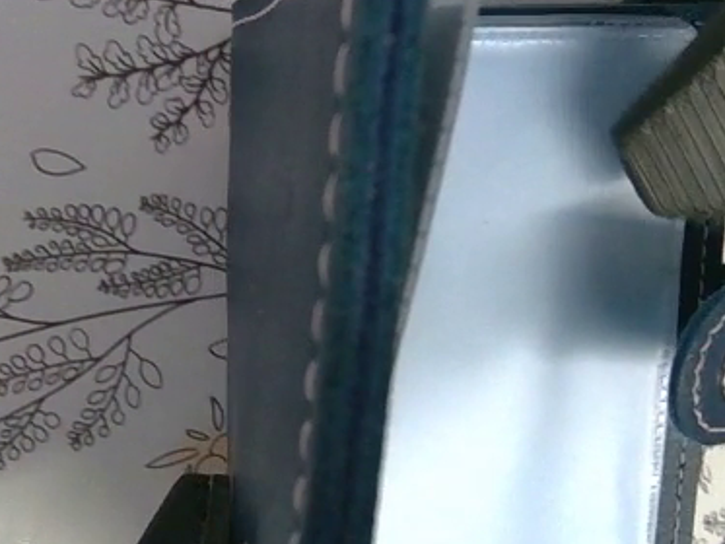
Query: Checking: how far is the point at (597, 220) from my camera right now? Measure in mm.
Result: ~132 millimetres
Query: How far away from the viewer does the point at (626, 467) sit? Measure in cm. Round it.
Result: ~14 centimetres
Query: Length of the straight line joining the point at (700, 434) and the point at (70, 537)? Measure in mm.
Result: ~88 millimetres
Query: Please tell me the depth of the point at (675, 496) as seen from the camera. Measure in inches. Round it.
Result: ~6 inches
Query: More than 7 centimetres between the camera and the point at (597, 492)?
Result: yes
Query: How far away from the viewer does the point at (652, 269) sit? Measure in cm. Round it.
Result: ~14 centimetres
